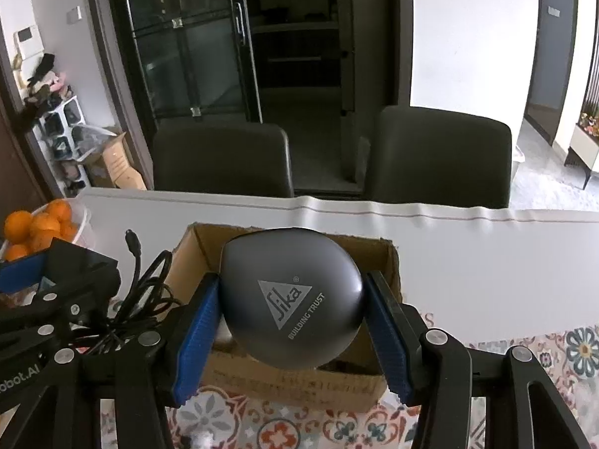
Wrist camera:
Query: I'm trying to figure out if the cardboard box at x=356, y=388 or the rounded grey gadget at x=290, y=287 is closer to the camera. Which?
Result: the rounded grey gadget
Query: Is the rounded grey gadget at x=290, y=287 more than 2.8 inches in width? Reply YES or NO.
Result: NO
